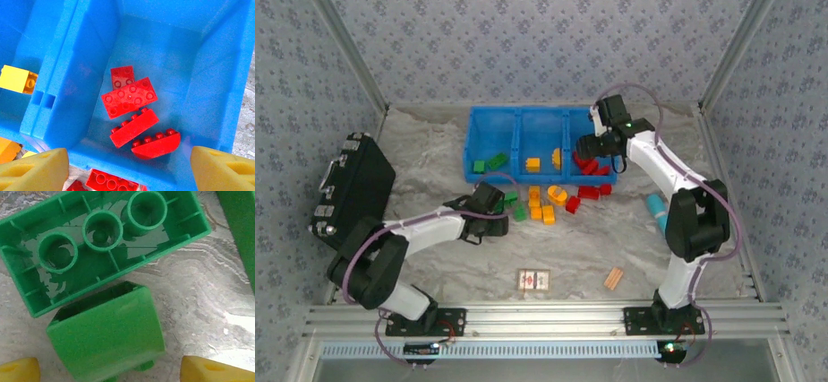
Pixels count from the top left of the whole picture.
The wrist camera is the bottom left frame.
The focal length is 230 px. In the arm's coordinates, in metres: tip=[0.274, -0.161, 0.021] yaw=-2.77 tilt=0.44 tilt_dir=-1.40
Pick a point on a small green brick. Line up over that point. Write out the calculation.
Small green brick: pixel (105, 340)
Spot straight below the gripper: (108, 369)
Offset right in the image ≈ -0.003 m
Offset up in the image ≈ 0.018 m
Image right, in the arm's axes = (cos(yaw), sin(yaw)) = (cos(-2.77), sin(-2.77)) = (-0.932, -0.363)
Image up, in the arm's axes = (-sin(yaw), cos(yaw)) = (0.363, -0.932)
Move = offset right × image right + offset up × image up = -0.003 × (-0.932, -0.363) + 0.018 × (0.363, -0.932) = (0.009, -0.016) m
Target = tip + move = (0.274, -0.161) + (0.009, -0.016) = (0.283, -0.177) m
Distance to move = √(0.009² + (-0.016)²) = 0.018 m
Lined up before the move (within 0.02 m)? 0.018 < 0.02, so yes
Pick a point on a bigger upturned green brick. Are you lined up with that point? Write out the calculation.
Bigger upturned green brick: pixel (102, 232)
Spot straight below the gripper: (108, 369)
Offset right in the image ≈ -0.002 m
Offset up in the image ≈ 0.056 m
Image right, in the arm's axes = (cos(yaw), sin(yaw)) = (cos(-2.77), sin(-2.77)) = (-0.932, -0.363)
Image up, in the arm's axes = (-sin(yaw), cos(yaw)) = (0.363, -0.932)
Move = offset right × image right + offset up × image up = -0.002 × (-0.932, -0.363) + 0.056 × (0.363, -0.932) = (0.022, -0.051) m
Target = tip + move = (0.274, -0.161) + (0.022, -0.051) = (0.296, -0.212) m
Distance to move = √(0.022² + (-0.051)²) = 0.056 m
Lined up (within 0.02 m)? 0.056 ≥ 0.02, so no
